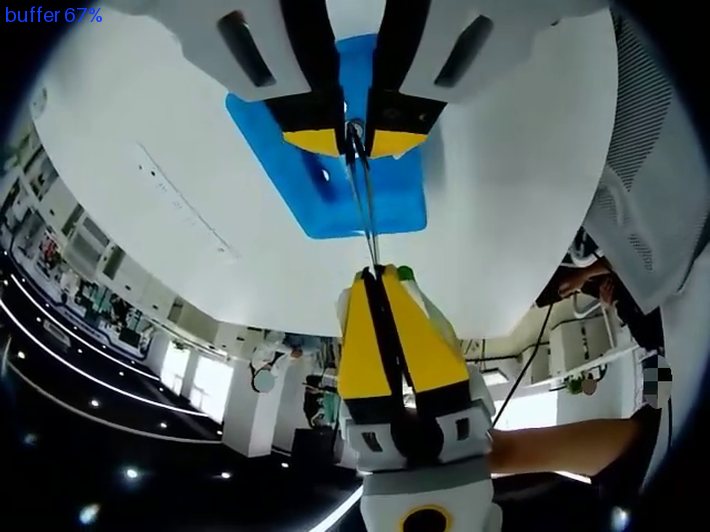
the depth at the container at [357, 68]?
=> 13.6 centimeters
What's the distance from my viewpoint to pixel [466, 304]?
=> 43.2 centimeters
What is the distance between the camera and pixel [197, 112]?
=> 17.3 centimeters
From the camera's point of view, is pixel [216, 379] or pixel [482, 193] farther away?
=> Pixel [216, 379]
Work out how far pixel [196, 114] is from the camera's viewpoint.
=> 17.5 centimeters
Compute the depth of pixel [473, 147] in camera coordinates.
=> 17.6 centimeters
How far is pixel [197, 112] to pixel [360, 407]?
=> 29.5 centimeters
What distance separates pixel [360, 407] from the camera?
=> 8.5 centimeters
